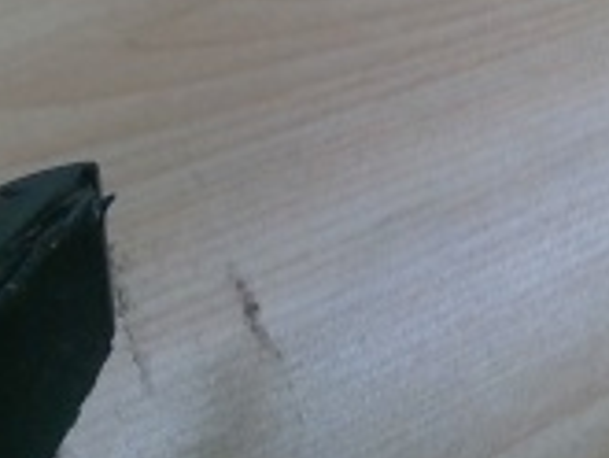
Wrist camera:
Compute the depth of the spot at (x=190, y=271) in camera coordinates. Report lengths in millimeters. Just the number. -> 150
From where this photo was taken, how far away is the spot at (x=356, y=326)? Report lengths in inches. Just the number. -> 5.7
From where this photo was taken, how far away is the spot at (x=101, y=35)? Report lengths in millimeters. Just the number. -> 169
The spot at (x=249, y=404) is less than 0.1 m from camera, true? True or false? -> False
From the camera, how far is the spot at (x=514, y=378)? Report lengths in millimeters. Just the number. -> 139
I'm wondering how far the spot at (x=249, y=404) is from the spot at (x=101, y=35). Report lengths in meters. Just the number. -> 0.083
